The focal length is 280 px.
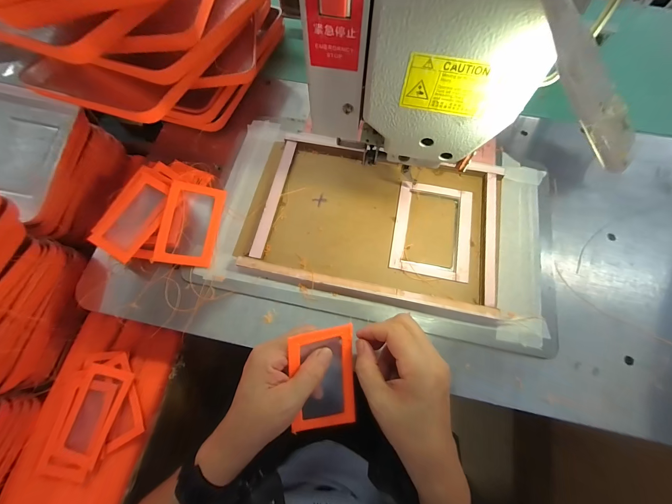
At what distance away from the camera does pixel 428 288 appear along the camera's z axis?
0.330 metres

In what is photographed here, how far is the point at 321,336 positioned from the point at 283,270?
0.097 m

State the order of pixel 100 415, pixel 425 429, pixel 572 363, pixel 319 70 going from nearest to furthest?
pixel 319 70
pixel 425 429
pixel 572 363
pixel 100 415

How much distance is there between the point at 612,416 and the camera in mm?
284

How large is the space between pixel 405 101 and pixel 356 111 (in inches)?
1.79

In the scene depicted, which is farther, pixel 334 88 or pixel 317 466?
pixel 317 466

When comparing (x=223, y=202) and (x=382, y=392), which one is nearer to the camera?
(x=382, y=392)

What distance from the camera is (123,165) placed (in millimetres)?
460

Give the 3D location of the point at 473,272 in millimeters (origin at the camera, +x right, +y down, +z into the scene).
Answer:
(162, 24, 334)

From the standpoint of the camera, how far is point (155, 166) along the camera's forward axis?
1.211 feet

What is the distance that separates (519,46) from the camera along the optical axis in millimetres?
163

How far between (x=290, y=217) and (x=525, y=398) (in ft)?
1.071

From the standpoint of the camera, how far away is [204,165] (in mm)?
397

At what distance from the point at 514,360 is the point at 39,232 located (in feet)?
1.864

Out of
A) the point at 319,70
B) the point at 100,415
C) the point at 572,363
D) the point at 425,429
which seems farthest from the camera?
the point at 100,415

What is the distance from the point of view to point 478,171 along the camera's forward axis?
377 millimetres

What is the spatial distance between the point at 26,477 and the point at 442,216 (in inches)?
22.76

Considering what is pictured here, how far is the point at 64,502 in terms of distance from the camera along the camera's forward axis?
12.74 inches

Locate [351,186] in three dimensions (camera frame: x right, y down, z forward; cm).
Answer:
(2.1, -8.8, 38.1)

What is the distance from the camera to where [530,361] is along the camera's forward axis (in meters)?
0.300

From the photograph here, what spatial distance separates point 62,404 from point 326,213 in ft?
1.315

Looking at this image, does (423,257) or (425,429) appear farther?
(423,257)

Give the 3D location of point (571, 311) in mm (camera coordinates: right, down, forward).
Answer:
(263, 66, 317)
